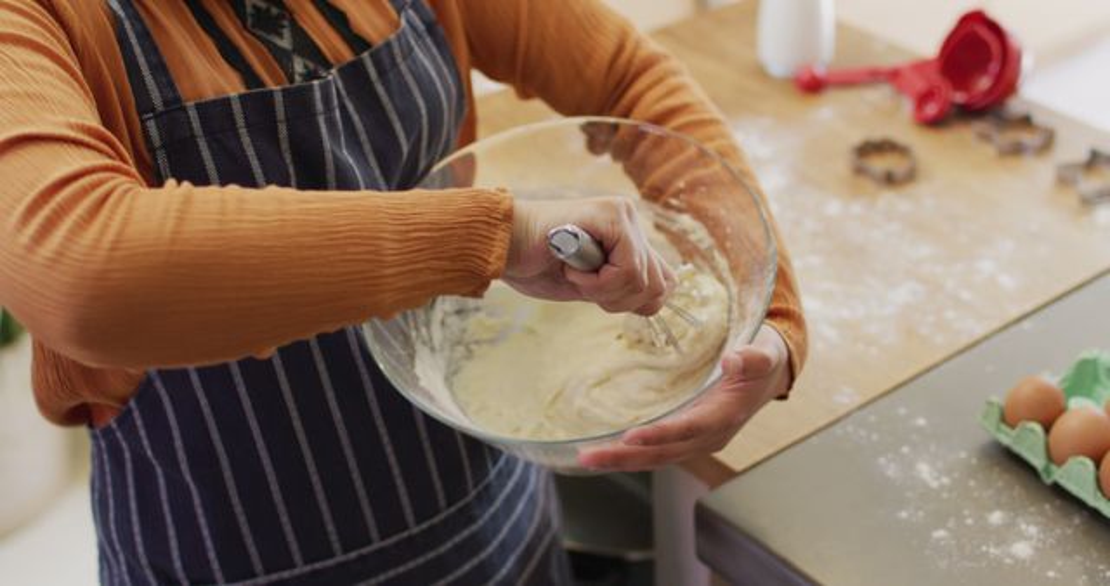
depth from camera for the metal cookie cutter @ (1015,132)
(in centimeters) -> 187.2 centimeters.
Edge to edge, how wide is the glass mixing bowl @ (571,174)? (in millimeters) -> 303 millimeters.
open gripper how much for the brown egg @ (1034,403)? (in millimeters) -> 43 millimeters.
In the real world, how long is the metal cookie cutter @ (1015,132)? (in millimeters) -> 74 millimeters.
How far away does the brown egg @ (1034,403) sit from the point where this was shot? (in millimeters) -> 1433 millimeters.
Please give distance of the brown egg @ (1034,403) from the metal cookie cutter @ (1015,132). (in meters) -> 0.503 meters.
